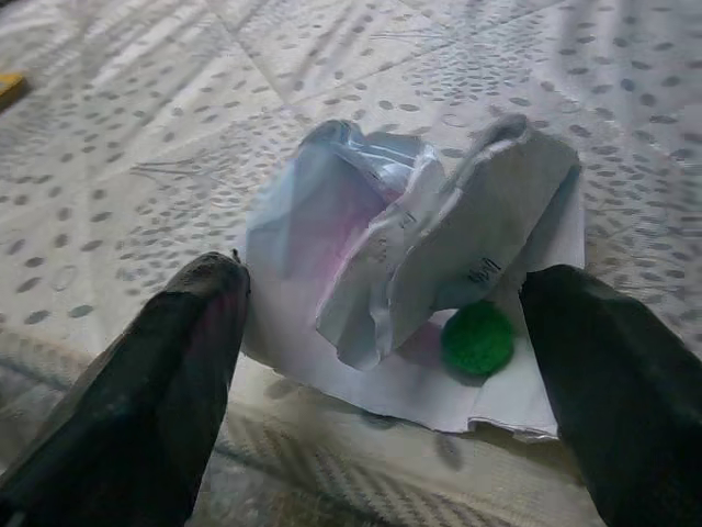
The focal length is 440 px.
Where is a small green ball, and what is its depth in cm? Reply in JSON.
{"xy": [476, 339], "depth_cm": 9.9}
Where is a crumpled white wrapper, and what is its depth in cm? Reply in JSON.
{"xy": [362, 209], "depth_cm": 10.6}
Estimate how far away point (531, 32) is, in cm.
19.3
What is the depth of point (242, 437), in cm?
10.3
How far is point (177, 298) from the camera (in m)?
0.07
